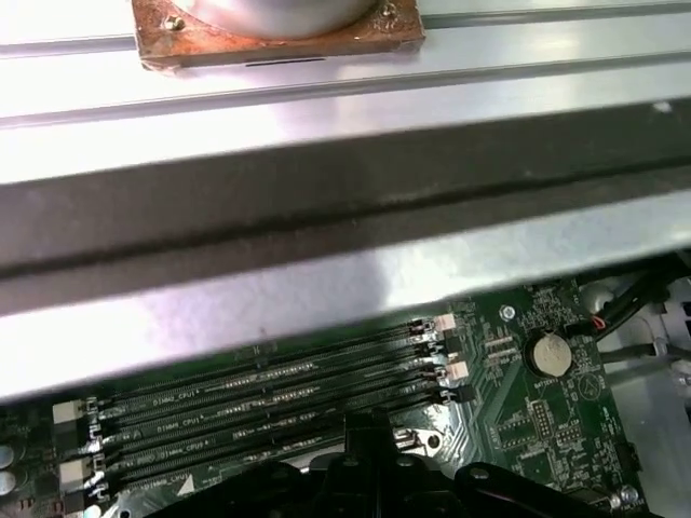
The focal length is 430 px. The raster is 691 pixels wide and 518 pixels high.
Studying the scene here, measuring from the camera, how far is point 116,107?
215 millimetres

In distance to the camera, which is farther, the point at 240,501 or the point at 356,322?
the point at 240,501

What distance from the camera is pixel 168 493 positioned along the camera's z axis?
6.49 inches

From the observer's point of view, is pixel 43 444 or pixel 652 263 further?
pixel 652 263

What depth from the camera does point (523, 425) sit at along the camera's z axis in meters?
0.197

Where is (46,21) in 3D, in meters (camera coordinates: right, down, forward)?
(-0.152, -0.125, 0.218)

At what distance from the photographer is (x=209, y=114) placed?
0.224 meters

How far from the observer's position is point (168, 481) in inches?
6.52

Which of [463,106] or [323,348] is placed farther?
[463,106]

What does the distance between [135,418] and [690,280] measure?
27.7 cm

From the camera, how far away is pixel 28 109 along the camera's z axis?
0.207 metres

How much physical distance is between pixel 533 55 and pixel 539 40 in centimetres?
1.2

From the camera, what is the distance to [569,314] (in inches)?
8.39

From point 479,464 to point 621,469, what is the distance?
142 millimetres

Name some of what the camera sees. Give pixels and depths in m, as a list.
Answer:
- coin battery (551,354): 0.200 m

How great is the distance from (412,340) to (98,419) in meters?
0.129

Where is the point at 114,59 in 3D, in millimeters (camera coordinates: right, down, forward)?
(-118, -105, 219)

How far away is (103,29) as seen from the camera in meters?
0.221
